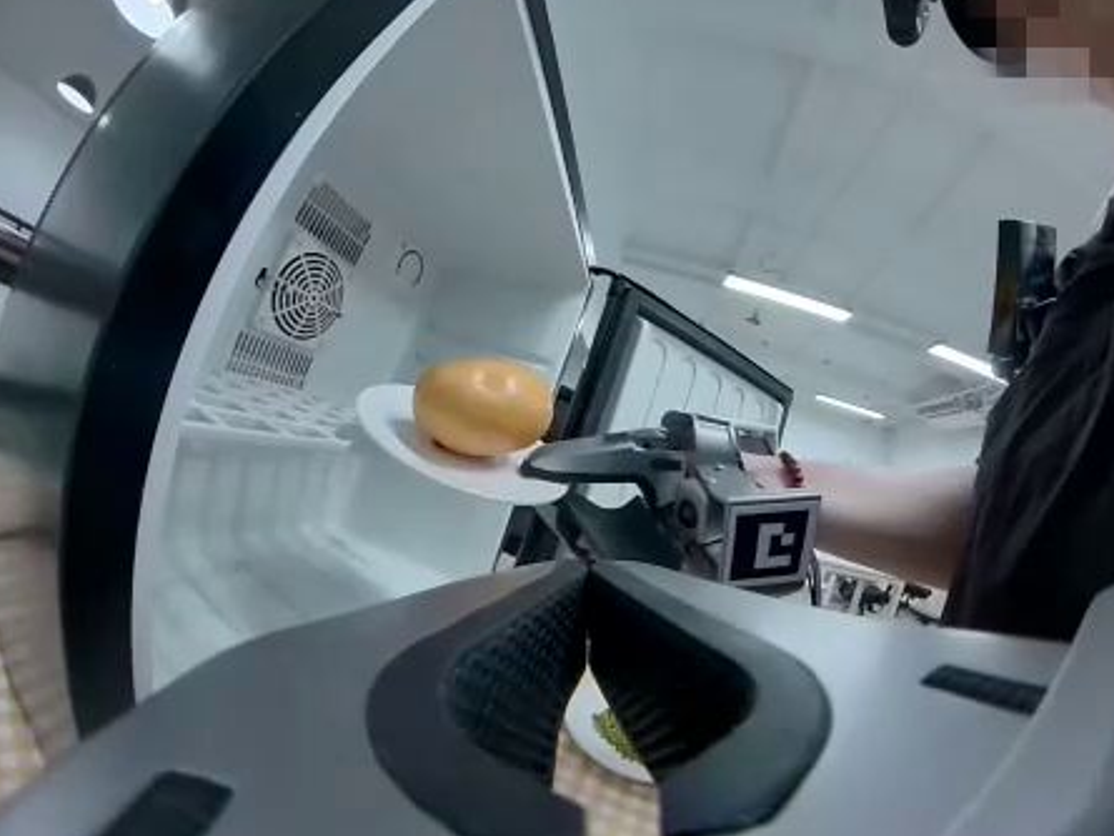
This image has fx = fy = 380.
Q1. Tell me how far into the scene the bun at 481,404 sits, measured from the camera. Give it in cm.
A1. about 22.6 cm

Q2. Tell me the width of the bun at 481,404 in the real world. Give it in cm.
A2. about 8.8 cm

